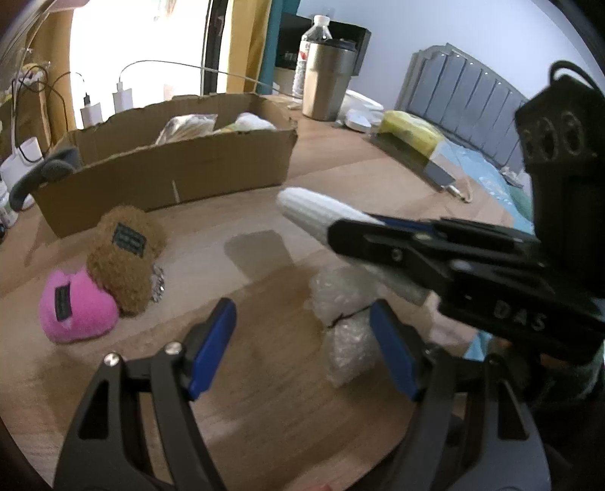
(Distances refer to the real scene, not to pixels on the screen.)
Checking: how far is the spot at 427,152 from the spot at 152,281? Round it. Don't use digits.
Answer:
forty-five centimetres
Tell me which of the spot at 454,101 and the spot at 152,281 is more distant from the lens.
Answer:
the spot at 454,101
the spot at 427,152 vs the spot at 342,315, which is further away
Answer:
the spot at 427,152
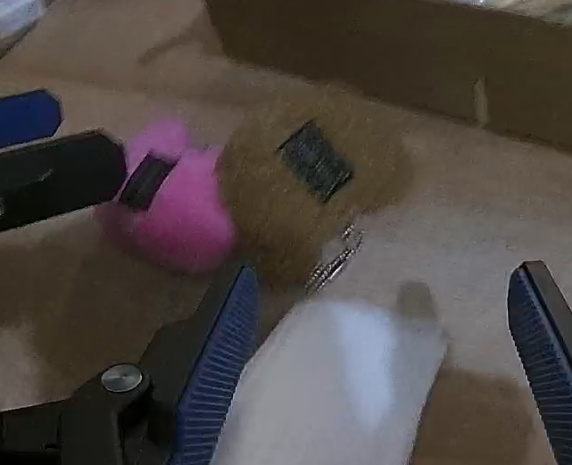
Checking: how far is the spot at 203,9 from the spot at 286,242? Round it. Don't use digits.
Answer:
twenty-one centimetres
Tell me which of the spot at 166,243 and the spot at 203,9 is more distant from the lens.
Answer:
the spot at 203,9
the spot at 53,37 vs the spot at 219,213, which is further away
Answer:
the spot at 53,37
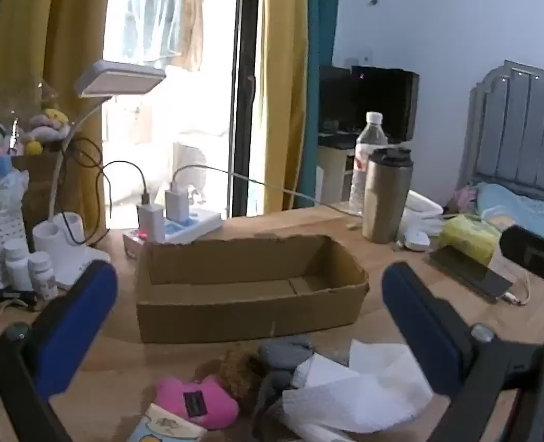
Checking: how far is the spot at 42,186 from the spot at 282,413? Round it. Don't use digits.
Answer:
forty-seven centimetres
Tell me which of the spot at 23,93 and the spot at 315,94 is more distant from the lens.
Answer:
the spot at 315,94
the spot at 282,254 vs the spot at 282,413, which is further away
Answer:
the spot at 282,254
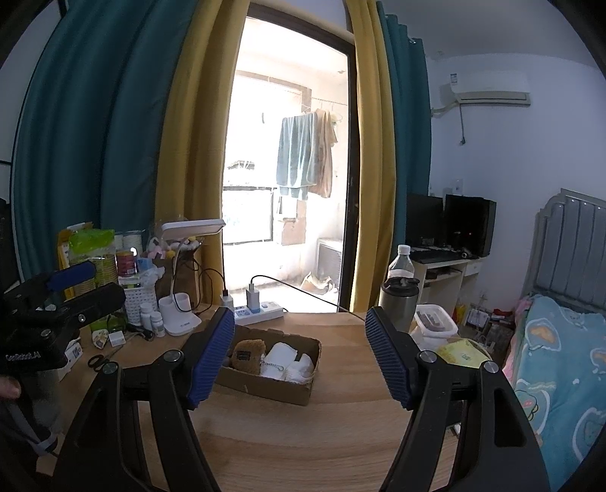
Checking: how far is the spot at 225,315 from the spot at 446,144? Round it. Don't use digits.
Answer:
two hundred forty centimetres
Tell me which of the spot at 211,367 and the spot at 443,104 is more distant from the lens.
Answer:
the spot at 443,104
